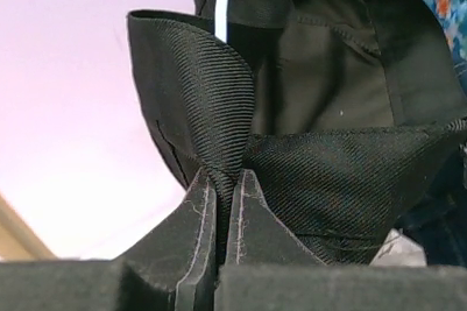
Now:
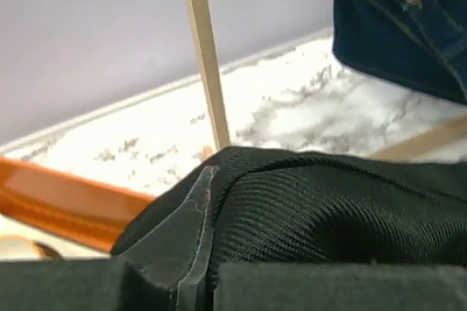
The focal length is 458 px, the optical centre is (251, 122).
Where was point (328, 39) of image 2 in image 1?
hidden
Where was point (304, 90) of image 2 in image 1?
hidden
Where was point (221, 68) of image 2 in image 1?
hidden
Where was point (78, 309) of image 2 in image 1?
on the gripper
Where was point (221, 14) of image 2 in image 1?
hidden
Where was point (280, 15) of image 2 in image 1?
hidden
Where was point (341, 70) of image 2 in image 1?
hidden
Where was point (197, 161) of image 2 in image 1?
out of view
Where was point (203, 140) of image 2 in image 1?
hidden
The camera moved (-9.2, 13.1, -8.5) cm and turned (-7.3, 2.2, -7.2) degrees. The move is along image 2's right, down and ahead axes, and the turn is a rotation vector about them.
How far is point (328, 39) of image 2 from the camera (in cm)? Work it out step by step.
Match in image 1: hidden, so can't triangulate
Depth by eye ≈ 89.4 cm
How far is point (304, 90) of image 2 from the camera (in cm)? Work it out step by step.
Match in image 1: hidden, so can't triangulate
Depth by eye ≈ 81.2 cm
